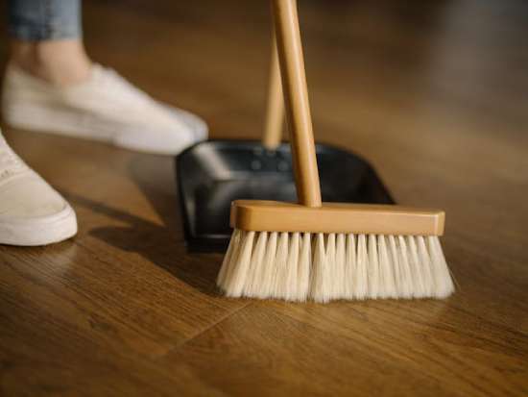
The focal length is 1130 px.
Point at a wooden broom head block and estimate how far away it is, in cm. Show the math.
Location: (336, 217)
Endpoints: (232, 215), (444, 221)
Span in the image = sqrt((444 - 232)**2 + (221 - 215)**2) = 212 px
Physical span ~ 23.0 cm
Distance from the camera = focal length * physical span / span in the image = 1130 * 23.0 / 212 = 122.6 cm
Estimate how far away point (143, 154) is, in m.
1.661
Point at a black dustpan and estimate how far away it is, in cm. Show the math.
Location: (260, 176)
Endpoints: (178, 191), (362, 159)
Span in the image = sqrt((362 - 178)**2 + (191 - 159)**2) = 187 px
Physical span ~ 25.8 cm
Distance from the camera = focal length * physical span / span in the image = 1130 * 25.8 / 187 = 155.9 cm
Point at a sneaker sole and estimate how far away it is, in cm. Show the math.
Location: (94, 127)
Endpoints: (4, 115), (205, 138)
Span in the image = sqrt((205 - 4)**2 + (138 - 115)**2) = 202 px
Physical span ~ 30.5 cm
Distance from the camera = focal length * physical span / span in the image = 1130 * 30.5 / 202 = 170.6 cm
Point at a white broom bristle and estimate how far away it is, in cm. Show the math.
Location: (334, 266)
Endpoints: (223, 264), (447, 268)
Span in the image = sqrt((447 - 223)**2 + (268 - 264)**2) = 224 px
Physical span ~ 24.8 cm
Distance from the camera = focal length * physical span / span in the image = 1130 * 24.8 / 224 = 125.1 cm
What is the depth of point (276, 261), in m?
1.236
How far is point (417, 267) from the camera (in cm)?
126.3
